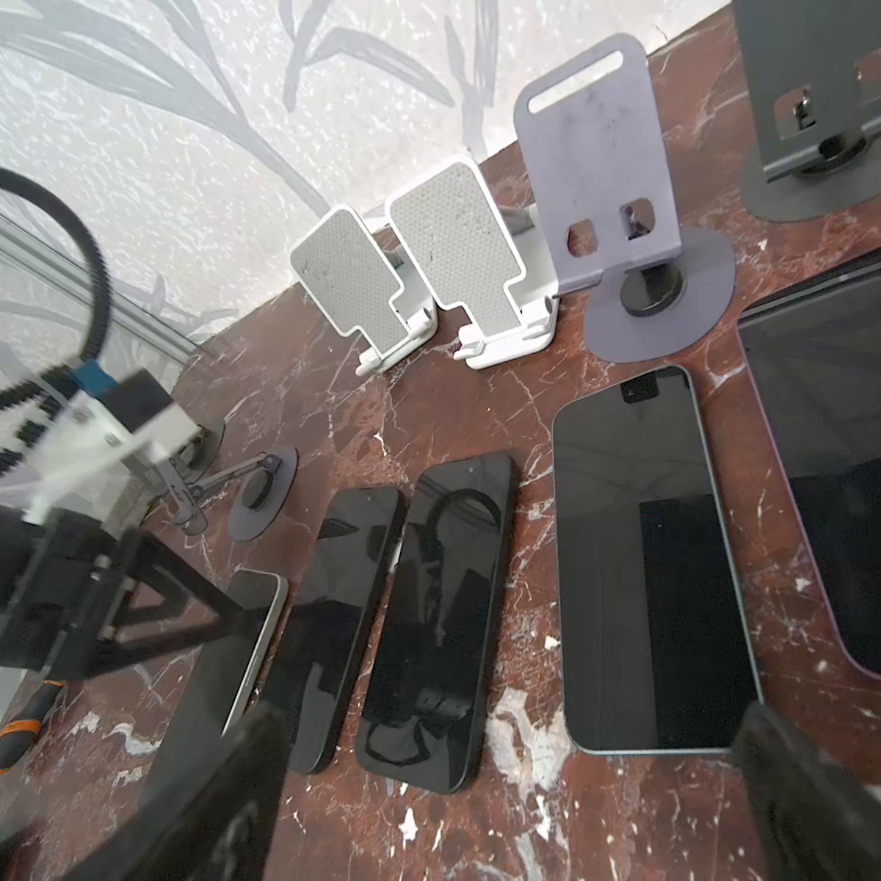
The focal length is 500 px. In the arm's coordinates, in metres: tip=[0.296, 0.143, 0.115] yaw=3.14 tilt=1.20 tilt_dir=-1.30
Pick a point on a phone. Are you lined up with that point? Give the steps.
Phone: at (428, 689)
Where the gripper would land if lowered straight down: (682, 776)
Offset right in the image ≈ -0.110 m
Offset up in the image ≈ 0.039 m
Image right, in the arm's axes = (cos(yaw), sin(yaw)) = (cos(3.14), sin(3.14)) = (-1.000, 0.002)
Image up, in the arm's axes = (-sin(yaw), cos(yaw)) = (-0.002, -1.000)
Move = offset right × image right + offset up × image up = -0.110 × (-1.000, 0.002) + 0.039 × (-0.002, -1.000) = (0.110, -0.039) m
Goal = tip + move = (0.296, 0.143) + (0.110, -0.039) = (0.406, 0.104) m
Length of the move = √(0.110² + (-0.039)²) = 0.117 m
Lined up (within 0.02 m)? 0.117 ≥ 0.02, so no
